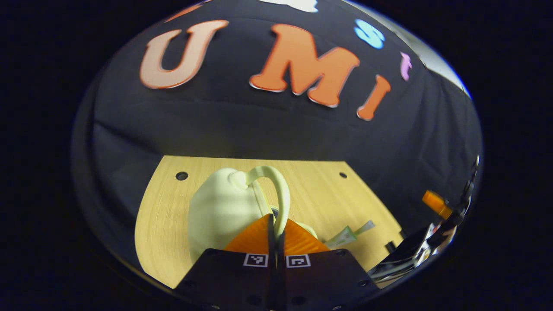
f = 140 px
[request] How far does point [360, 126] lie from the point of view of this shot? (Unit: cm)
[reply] 52 cm.
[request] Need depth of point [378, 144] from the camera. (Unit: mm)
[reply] 566 mm.
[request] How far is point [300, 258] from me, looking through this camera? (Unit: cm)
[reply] 6 cm.
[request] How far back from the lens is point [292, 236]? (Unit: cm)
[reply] 10 cm.
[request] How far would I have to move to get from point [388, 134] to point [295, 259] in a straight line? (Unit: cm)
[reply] 73 cm.
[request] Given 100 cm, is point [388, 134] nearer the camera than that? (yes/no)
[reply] Yes.
